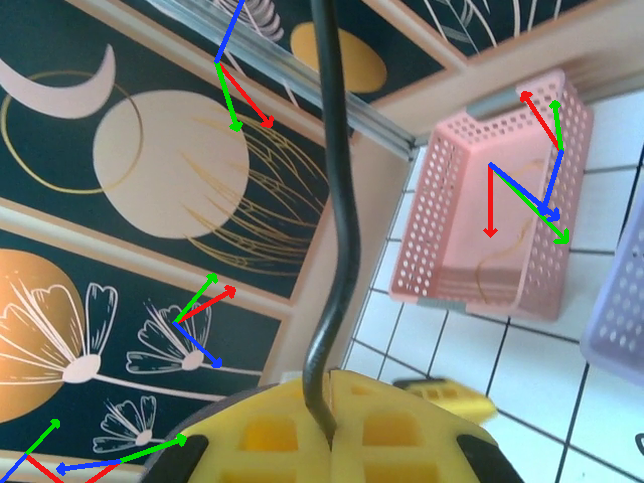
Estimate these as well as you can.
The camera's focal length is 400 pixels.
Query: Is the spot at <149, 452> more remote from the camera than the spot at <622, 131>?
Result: yes
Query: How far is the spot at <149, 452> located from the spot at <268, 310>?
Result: around 31.8 centimetres
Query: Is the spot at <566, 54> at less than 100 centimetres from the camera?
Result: yes
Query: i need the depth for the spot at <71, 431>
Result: around 62.8 centimetres
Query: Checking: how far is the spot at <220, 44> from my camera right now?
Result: around 69.0 centimetres
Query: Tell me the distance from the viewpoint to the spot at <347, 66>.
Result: around 69.2 centimetres
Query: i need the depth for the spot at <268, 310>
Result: around 76.3 centimetres
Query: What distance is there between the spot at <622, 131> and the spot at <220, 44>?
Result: around 61.5 centimetres
